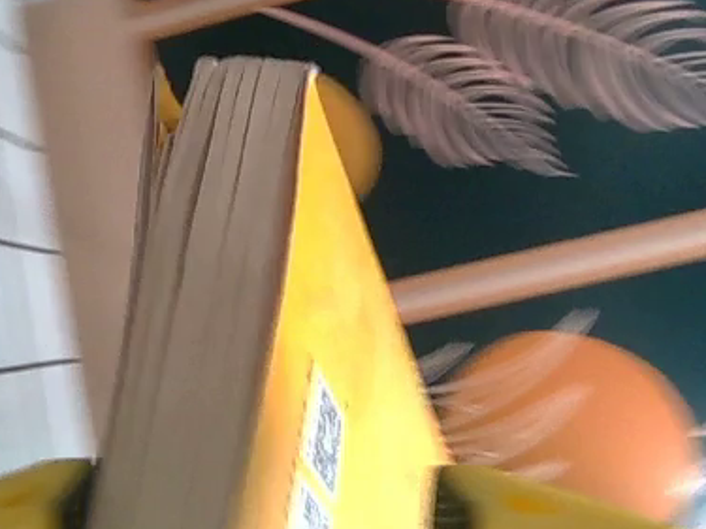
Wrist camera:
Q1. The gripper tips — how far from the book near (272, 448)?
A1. Something like 0.6cm.

